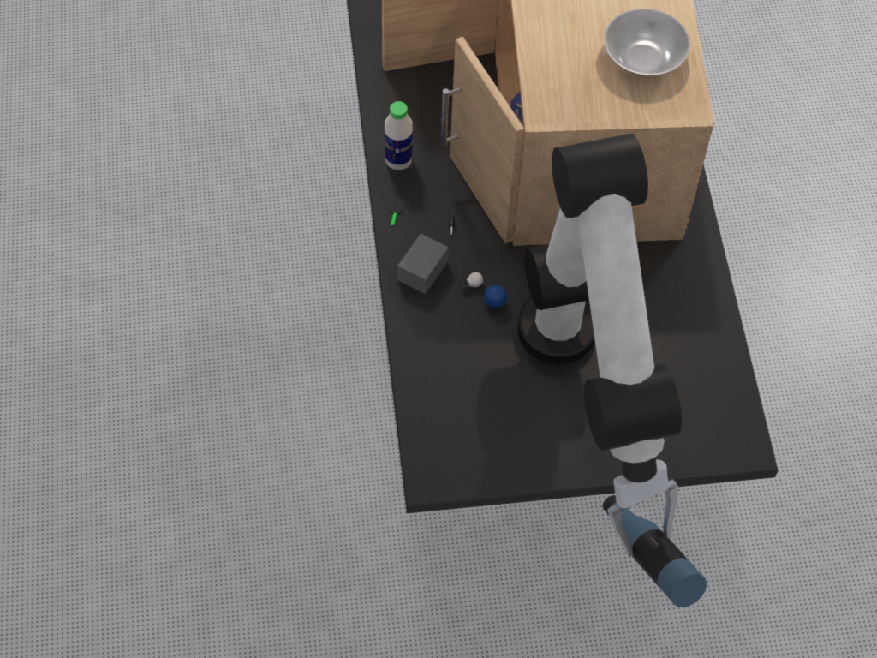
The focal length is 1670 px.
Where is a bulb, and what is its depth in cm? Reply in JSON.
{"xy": [473, 280], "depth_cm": 289.4}
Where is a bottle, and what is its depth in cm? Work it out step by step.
Position in the image: (661, 559)
Opposite edges: (644, 569), (672, 543)
Apparent span = √((672 − 644)² + (569 − 543)²) = 38 px
Physical span ≈ 5.7 cm
Distance = focal length × physical span ÷ apparent span = 1670 × 5.7 ÷ 38 = 250.5 cm
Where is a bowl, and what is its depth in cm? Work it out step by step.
Position in the image: (647, 43)
Opposite edges: (619, 15), (674, 70)
Apparent span = √((674 − 619)² + (70 − 15)²) = 78 px
Physical span ≈ 12.9 cm
Distance = focal length × physical span ÷ apparent span = 1670 × 12.9 ÷ 78 = 276.2 cm
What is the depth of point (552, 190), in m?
2.821
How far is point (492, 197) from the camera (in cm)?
292.5
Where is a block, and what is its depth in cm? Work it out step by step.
Position in the image: (422, 263)
Opposite edges: (408, 285), (437, 241)
Apparent span = √((437 − 408)² + (285 − 241)²) = 53 px
Physical span ≈ 9.1 cm
Distance = focal length × physical span ÷ apparent span = 1670 × 9.1 ÷ 53 = 286.7 cm
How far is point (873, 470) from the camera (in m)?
3.502
